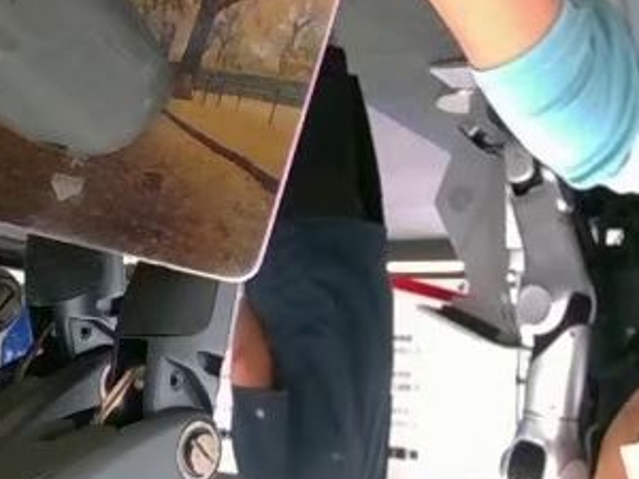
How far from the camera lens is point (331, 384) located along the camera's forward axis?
200.9cm

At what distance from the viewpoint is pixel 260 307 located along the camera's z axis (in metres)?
2.002

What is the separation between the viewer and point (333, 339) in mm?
2007

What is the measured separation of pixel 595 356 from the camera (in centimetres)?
176.3

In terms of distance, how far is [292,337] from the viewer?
199.1 cm

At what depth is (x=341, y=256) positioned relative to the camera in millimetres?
2005

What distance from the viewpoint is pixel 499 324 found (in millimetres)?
3172

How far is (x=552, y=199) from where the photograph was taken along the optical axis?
1739 mm
